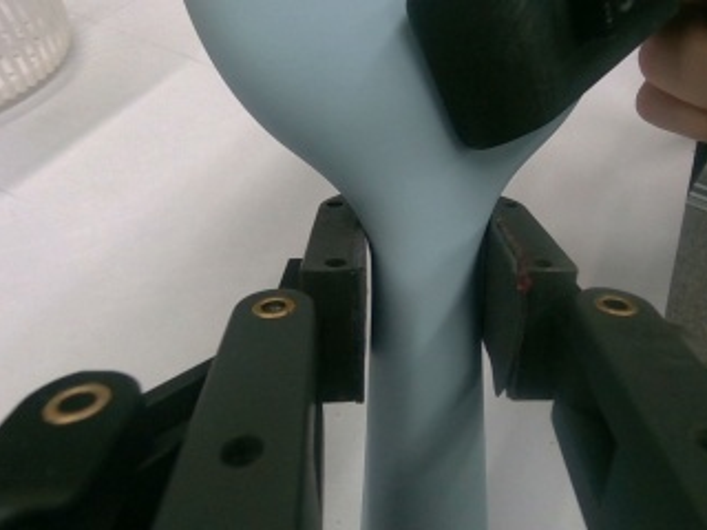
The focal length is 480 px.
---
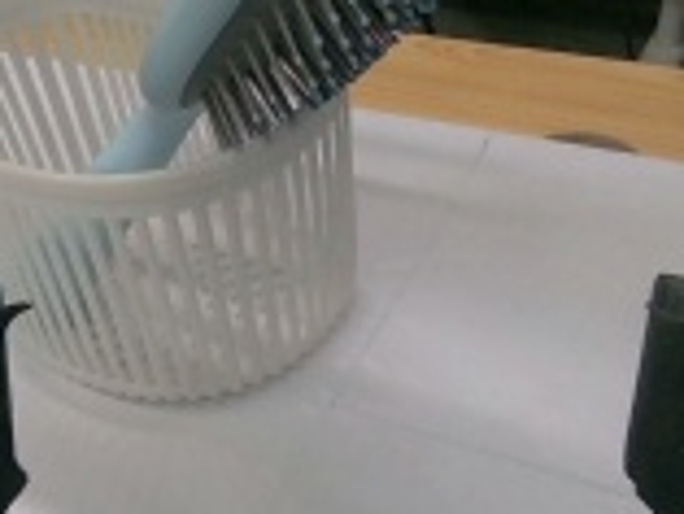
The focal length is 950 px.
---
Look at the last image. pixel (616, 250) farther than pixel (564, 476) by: 67mm.
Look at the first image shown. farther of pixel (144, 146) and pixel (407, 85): Pixel (144, 146).
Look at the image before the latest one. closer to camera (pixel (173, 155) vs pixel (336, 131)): Pixel (336, 131).
